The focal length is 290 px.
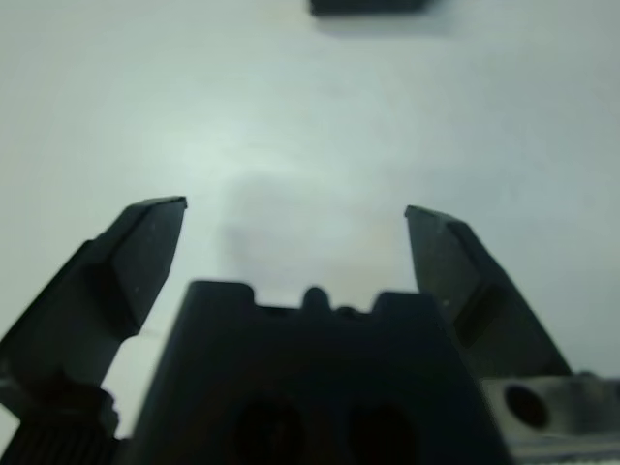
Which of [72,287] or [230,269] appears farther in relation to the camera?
[230,269]

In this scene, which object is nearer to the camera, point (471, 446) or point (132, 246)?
point (471, 446)

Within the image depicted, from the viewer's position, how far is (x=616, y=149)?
129 mm

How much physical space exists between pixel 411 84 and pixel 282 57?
0.226 feet

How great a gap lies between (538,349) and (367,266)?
90mm

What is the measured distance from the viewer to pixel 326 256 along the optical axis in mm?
148

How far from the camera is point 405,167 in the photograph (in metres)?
0.143

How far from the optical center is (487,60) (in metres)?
0.139

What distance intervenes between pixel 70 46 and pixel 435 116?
0.729 ft

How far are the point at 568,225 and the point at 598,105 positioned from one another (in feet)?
0.200

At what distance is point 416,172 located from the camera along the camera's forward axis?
5.60 inches

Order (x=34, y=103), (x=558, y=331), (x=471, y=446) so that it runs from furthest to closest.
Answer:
(x=34, y=103) → (x=558, y=331) → (x=471, y=446)

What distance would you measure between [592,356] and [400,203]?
109mm

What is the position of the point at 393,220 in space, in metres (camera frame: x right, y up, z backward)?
(0.049, 0.007, -0.143)

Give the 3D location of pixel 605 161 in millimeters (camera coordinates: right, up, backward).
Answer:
(147, 35, -129)

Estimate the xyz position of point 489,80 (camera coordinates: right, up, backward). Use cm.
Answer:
(9.5, 7.5, -13.8)

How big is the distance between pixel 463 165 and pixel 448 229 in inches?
2.82

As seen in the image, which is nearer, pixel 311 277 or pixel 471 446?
pixel 471 446

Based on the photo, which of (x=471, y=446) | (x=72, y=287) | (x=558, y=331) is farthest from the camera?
(x=558, y=331)

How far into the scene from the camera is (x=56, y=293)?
62 mm

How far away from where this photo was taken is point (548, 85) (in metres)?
0.134

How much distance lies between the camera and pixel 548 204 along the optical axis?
0.433 ft

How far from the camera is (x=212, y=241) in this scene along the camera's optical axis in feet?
0.509
